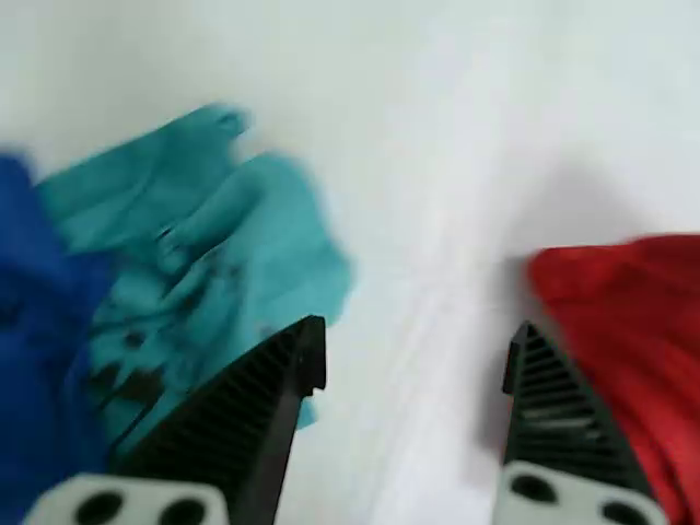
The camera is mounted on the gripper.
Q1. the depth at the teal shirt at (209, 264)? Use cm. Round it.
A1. About 23 cm

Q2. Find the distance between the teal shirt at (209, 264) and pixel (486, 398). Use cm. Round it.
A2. About 15 cm

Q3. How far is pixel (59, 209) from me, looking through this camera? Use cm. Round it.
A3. About 26 cm

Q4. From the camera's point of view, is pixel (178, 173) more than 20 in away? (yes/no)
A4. No

